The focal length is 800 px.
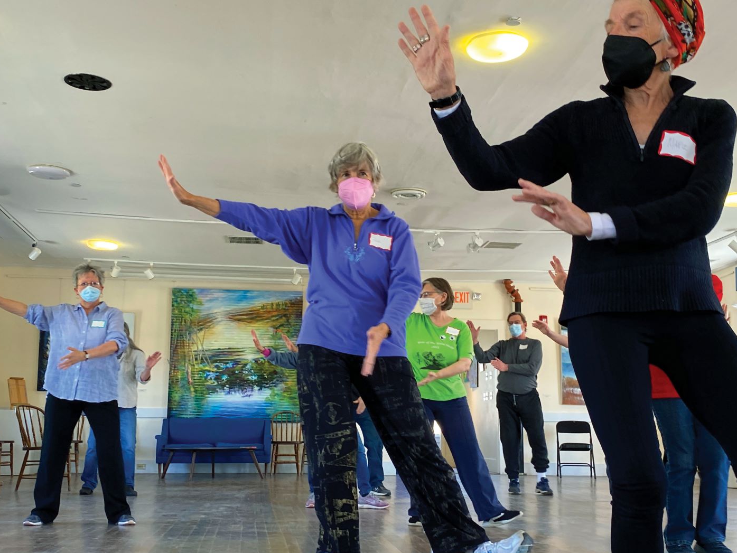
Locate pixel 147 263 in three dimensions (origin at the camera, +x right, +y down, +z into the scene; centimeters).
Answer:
(-321, -18, 1156)

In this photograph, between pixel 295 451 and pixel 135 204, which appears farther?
pixel 295 451

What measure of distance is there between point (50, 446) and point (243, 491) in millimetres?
3617

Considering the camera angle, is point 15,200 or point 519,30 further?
point 15,200

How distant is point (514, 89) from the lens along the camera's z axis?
5.76 metres

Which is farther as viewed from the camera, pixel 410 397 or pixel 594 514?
pixel 594 514

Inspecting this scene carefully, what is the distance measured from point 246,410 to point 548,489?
5.65 meters

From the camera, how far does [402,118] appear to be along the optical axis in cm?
624

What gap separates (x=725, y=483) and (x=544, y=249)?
7.47 metres

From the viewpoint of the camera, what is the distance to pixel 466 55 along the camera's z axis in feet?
17.0

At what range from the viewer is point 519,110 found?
6.14 m

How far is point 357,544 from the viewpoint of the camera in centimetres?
256

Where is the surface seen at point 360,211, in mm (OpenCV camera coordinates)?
(-30, -226, 2774)

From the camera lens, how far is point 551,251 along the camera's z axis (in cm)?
1090

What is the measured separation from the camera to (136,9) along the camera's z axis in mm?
4632

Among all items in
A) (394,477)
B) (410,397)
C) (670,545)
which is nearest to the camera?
(410,397)

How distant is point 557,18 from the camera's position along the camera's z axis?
474 cm

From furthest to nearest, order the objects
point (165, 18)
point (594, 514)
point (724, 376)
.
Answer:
point (594, 514), point (165, 18), point (724, 376)

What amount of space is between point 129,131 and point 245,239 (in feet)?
11.7

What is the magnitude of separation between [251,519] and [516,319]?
3818 millimetres

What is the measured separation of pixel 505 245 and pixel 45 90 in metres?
6.38

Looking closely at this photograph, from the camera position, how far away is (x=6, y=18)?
15.6 ft

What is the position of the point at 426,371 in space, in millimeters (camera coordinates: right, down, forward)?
(323, 532, 4499)
